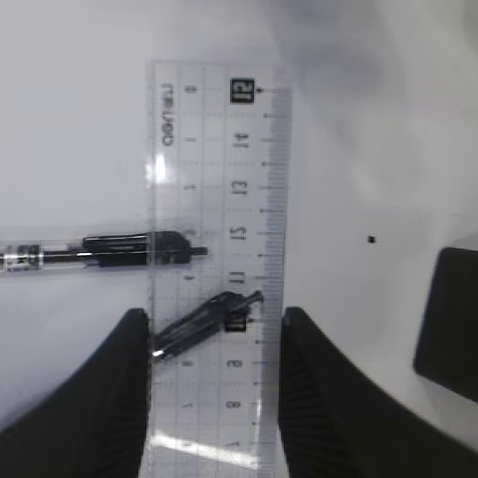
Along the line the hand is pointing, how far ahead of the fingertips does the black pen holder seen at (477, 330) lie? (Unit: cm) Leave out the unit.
9.6
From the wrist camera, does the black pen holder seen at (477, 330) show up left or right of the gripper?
right
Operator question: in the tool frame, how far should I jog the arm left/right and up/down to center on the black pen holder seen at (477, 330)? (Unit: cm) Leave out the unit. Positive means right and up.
13.3, -7.7
